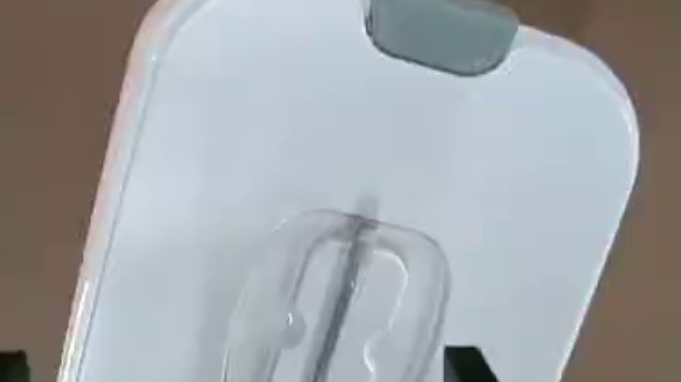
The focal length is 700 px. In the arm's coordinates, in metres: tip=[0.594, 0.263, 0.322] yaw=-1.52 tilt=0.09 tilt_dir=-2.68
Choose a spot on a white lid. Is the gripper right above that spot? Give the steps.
White lid: at (261, 122)
Going straight down, the gripper lands at: (250, 160)
Offset right in the image ≈ 0.006 m
Offset up in the image ≈ 0.017 m
Image right, in the arm's axes = (cos(yaw), sin(yaw)) = (cos(-1.52), sin(-1.52)) = (0.051, -0.999)
Image up, in the arm's axes = (-sin(yaw), cos(yaw)) = (0.999, 0.051)
Move = offset right × image right + offset up × image up = 0.006 × (0.051, -0.999) + 0.017 × (0.999, 0.051) = (0.017, -0.005) m
Goal = tip + move = (0.594, 0.263) + (0.017, -0.005) = (0.611, 0.258) m
Distance to move = √(0.017² + (-0.005)²) = 0.018 m
Lined up (within 0.02 m)? 0.018 < 0.02, so yes
